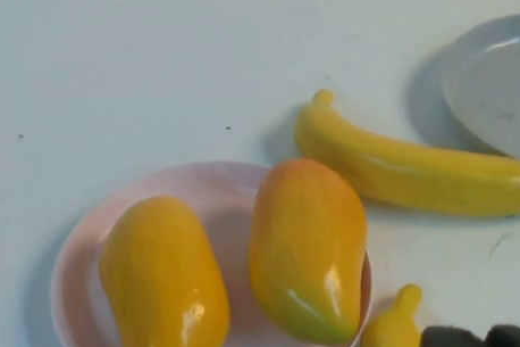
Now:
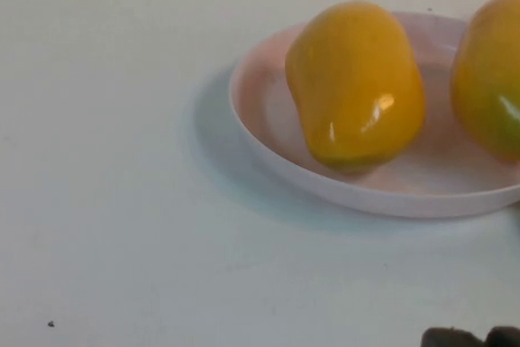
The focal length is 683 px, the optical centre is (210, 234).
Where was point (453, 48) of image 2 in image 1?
[256, 188]
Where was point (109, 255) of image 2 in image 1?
out of view
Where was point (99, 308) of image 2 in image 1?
out of view
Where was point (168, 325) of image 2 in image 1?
out of view
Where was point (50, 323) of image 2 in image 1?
out of view
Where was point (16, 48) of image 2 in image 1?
out of view
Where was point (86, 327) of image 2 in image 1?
out of view
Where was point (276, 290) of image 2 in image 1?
out of view
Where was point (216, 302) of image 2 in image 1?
out of view
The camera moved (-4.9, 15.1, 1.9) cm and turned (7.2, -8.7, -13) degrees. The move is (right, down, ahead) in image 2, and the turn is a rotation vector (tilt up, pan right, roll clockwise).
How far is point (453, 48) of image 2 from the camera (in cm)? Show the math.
In image 1: (256, 188)
Lens distortion: small
Without the rotation = (256, 188) rotated by (-7.2, 8.7, 13) degrees = (361, 297)
Shift in y = 297 - 48 = 249 px
Pixels from centre = 297 - 234 = 63 px
Depth = (focal length * move down - pixels from centre * move ahead) / shift = (683 * 15.1 - 63 * 1.9) / 249 = (10313.3 - 119.7) / 249 = 10193.6 / 249 = 40.9 cm
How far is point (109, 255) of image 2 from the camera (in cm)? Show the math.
In image 1: out of view, so can't triangulate
Depth: about 31.3 cm
